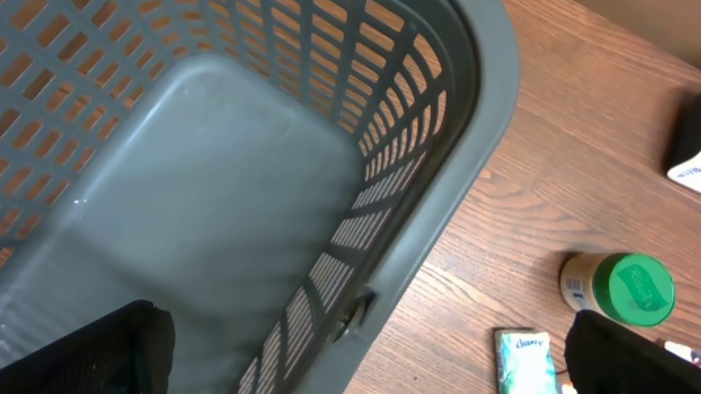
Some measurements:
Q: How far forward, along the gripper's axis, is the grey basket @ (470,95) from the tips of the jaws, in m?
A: 0.118 meters
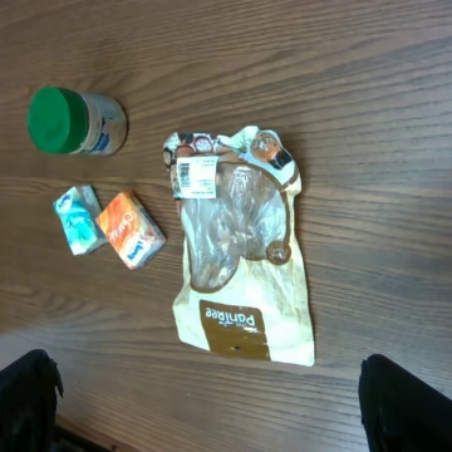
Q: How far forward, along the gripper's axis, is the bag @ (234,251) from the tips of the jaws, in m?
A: 0.265 meters
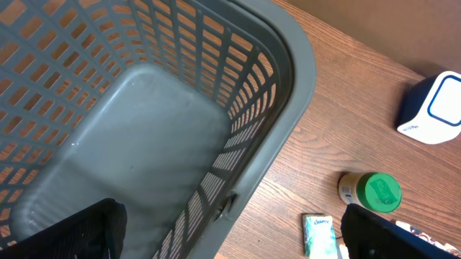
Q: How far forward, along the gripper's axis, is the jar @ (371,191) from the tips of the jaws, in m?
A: 0.229 meters
